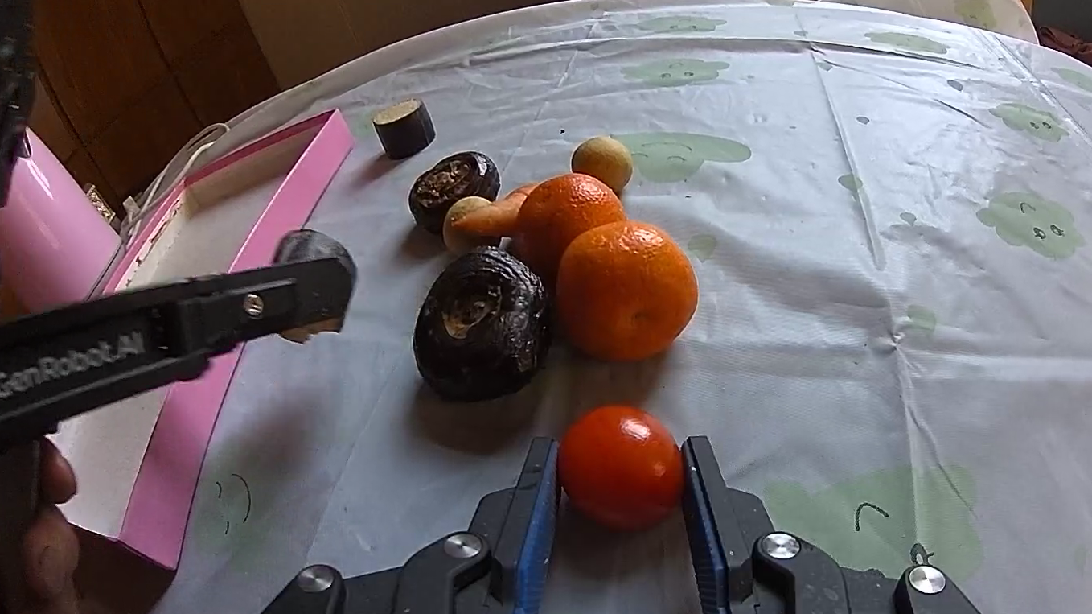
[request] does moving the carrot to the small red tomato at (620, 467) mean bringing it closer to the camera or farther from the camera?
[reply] closer
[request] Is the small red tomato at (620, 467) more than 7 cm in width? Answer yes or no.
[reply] No.
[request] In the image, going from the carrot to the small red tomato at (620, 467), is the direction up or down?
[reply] down
